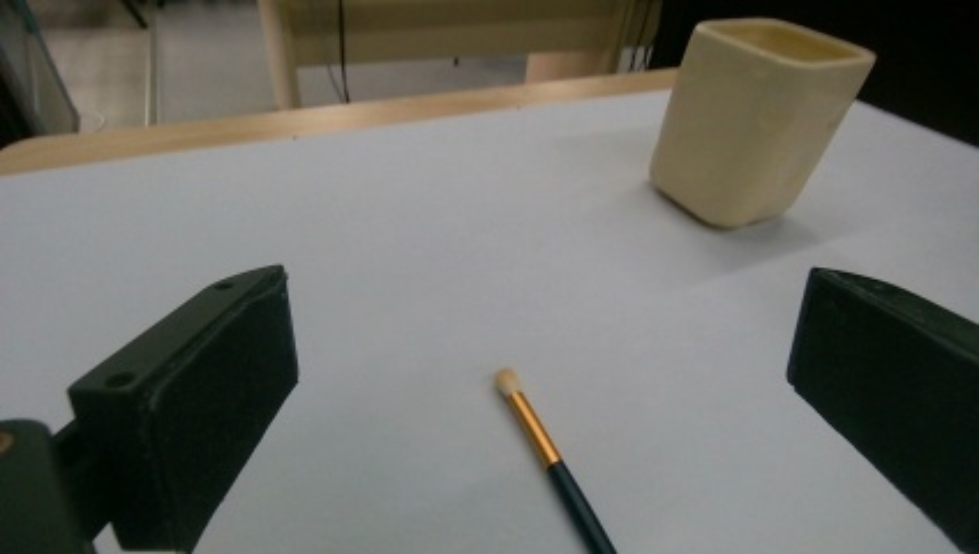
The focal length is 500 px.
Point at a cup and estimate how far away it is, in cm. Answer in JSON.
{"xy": [770, 77], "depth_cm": 27.2}
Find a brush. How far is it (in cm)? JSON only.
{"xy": [509, 382], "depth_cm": 22.0}
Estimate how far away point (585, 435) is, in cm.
21.1
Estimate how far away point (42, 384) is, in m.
0.203
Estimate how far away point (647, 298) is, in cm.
28.0
